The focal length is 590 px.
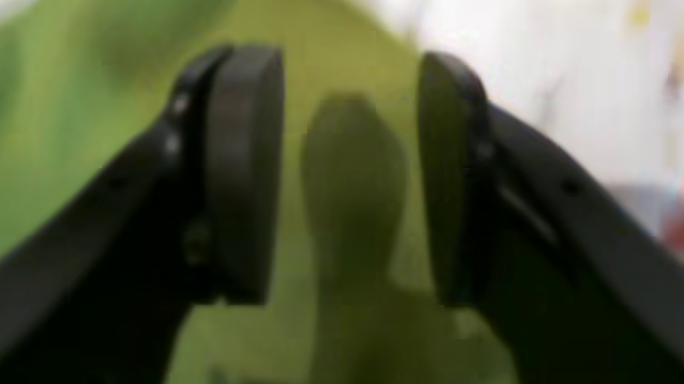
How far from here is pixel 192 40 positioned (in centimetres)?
17.3

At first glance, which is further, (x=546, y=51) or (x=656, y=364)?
(x=546, y=51)

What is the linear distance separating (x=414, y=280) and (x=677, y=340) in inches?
4.00

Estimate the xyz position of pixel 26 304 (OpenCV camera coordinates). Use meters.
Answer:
(-0.034, 0.012, 0.063)

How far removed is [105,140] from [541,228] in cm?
15.1

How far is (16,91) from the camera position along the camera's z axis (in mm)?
194

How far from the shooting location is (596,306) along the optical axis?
6.6 centimetres

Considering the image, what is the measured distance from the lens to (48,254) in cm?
7.1

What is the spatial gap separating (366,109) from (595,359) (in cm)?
10.2

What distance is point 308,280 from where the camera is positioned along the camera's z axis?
0.17 meters

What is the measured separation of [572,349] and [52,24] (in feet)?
0.59

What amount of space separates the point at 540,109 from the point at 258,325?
0.10m

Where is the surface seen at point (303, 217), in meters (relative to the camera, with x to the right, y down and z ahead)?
(-0.011, 0.007, 0.166)

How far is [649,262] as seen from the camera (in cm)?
6.8

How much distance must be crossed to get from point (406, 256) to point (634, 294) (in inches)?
3.83

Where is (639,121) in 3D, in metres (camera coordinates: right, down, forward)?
(0.072, -0.017, 0.141)

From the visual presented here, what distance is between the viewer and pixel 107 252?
0.237 feet

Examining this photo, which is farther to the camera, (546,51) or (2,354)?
(546,51)

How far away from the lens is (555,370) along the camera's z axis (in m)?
0.08

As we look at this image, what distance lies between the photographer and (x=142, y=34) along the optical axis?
0.18 metres
